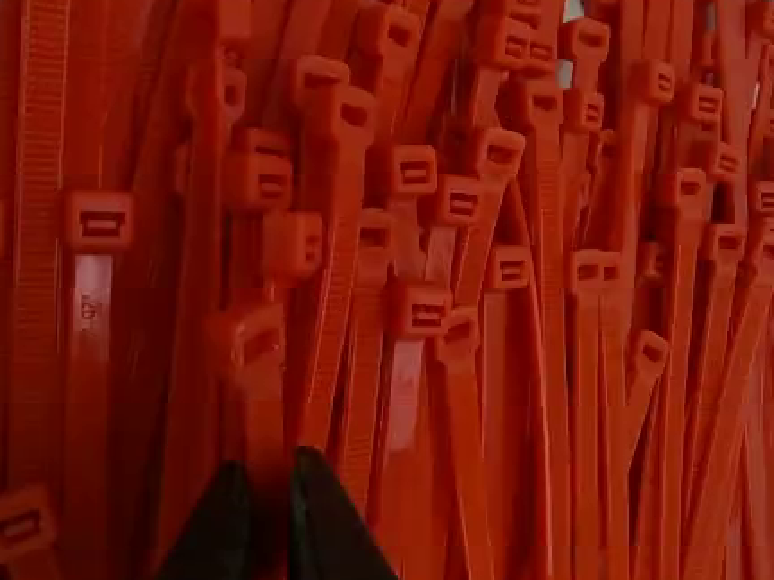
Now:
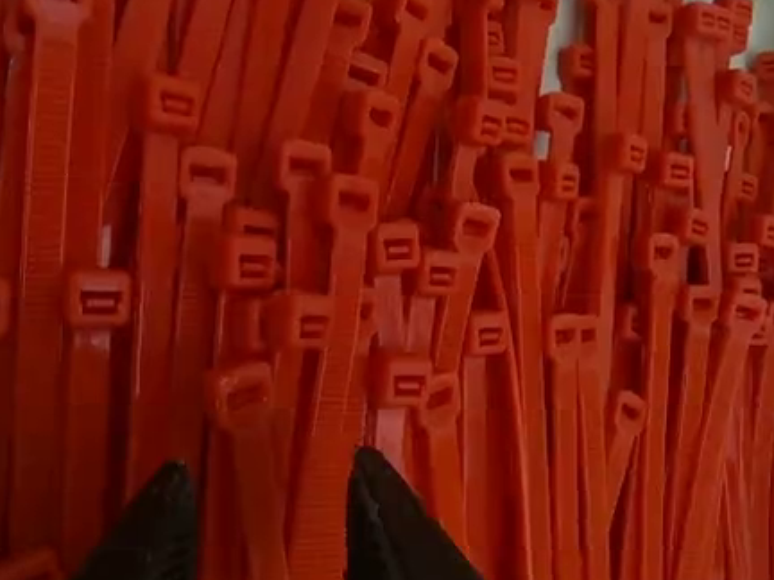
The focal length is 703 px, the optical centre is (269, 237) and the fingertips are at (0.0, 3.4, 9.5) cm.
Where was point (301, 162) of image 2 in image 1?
[317, 79]
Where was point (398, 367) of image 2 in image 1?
[417, 296]
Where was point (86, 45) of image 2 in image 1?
out of view
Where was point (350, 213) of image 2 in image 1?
[348, 128]
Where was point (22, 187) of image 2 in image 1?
[16, 97]
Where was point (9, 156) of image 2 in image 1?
[2, 65]
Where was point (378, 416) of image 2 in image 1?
[396, 347]
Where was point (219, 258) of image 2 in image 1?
[228, 180]
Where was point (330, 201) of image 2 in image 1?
[332, 114]
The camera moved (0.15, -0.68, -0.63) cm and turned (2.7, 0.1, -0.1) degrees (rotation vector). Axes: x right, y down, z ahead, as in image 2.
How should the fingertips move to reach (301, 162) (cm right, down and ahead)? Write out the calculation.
Same point in image 1: (317, 79)
Lens distortion: small
With the camera's turn undone = (317, 79) rotated by (-2.7, -0.1, 0.1) degrees = (316, 114)
Disparity in y = 114 − 162 = -48 px
Pixels from centre = 114 − 237 = -123 px
Depth = (focal length × move down − pixels from centre × move ahead) ÷ disparity = (703 × (-0.68) − (-123) × (-0.63)) ÷ (-48) = (-478.04 − 77.49) ÷ (-48) = -555.53 ÷ (-48) = 11.6 cm
Right of the camera = (x − centre x) × depth ÷ focal length = (301 − 269) × 11.6 ÷ 703 = 0.5 cm
Down from the camera = (y − centre y) × depth ÷ focal length = (162 − 237) × 11.6 ÷ 703 = -1.2 cm
Offset = (right, down, depth) − fingertips = (0.5, -1.2, 11.6) − (0.0, 3.4, 9.5) = (0.5, -4.6, 2.1) cm
Between the fingers? no
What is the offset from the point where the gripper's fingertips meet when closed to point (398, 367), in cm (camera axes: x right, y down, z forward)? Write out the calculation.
Same point in image 1: (417, 296)
Lens distortion: small
With the camera's turn undone = (417, 296) rotated by (-2.7, -0.1, 0.1) degrees = (416, 330)
Disparity in y = 330 − 367 = -37 px
Pixels from centre = 330 − 237 = 93 px
Depth = (focal length × move down − pixels from centre × move ahead) ÷ disparity = (703 × (-0.68) − 93 × (-0.63)) ÷ (-37) = (-478.04 − (-58.59)) ÷ (-37) = -419.45 ÷ (-37) = 11.3 cm
Right of the camera = (x − centre x) × depth ÷ focal length = (398 − 269) × 11.3 ÷ 703 = 2.1 cm
Down from the camera = (y − centre y) × depth ÷ focal length = (367 − 237) × 11.3 ÷ 703 = 2.1 cm
Offset = (right, down, depth) − fingertips = (2.1, 2.1, 11.3) − (0.0, 3.4, 9.5) = (2.1, -1.3, 1.8) cm
Between the fingers? no
